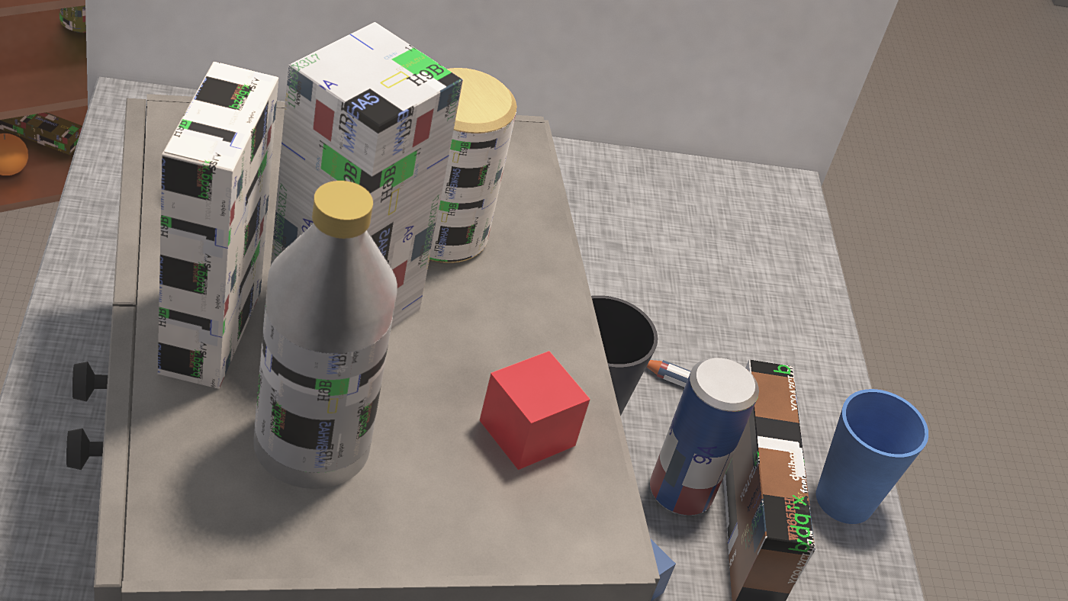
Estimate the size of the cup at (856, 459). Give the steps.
Real size ≈ 11.1 cm
Opposite edges: (820, 506), (904, 399)
Apparent size = sqrt((904 - 820)^2 + (506 - 399)^2) = 136 px
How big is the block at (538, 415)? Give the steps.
Real size ≈ 6.5 cm
Opposite edges: (502, 368), (565, 449)
Apparent size = sqrt((565 - 502)^2 + (449 - 368)^2) = 103 px
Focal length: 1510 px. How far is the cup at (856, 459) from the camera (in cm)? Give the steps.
Depth = focal length * real size / apparent size = 1510 * 11.1 / 136 = 123.2 cm
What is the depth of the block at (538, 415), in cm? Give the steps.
Depth = focal length * real size / apparent size = 1510 * 6.5 / 103 = 95.3 cm
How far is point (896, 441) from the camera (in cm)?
120.9
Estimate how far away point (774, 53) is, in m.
1.455
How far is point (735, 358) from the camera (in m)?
1.335
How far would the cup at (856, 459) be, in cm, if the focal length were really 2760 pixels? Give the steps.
Depth = focal length * real size / apparent size = 2760 * 11.1 / 136 = 225.3 cm
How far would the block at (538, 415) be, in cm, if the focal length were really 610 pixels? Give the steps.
Depth = focal length * real size / apparent size = 610 * 6.5 / 103 = 38.5 cm
